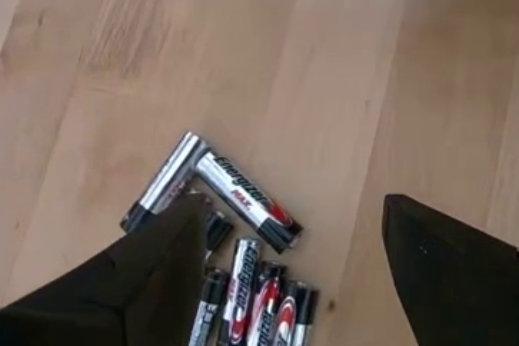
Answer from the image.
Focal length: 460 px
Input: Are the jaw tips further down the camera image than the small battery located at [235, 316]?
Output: no
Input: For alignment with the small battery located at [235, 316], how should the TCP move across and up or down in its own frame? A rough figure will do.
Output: left by 21 millimetres; down by 74 millimetres
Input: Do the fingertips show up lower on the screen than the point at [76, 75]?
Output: yes
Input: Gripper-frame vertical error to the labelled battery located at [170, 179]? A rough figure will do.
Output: down by 29 millimetres
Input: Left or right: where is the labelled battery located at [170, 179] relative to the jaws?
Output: left
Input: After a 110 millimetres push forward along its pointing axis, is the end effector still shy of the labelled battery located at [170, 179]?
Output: no
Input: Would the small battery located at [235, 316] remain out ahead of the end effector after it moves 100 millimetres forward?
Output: no
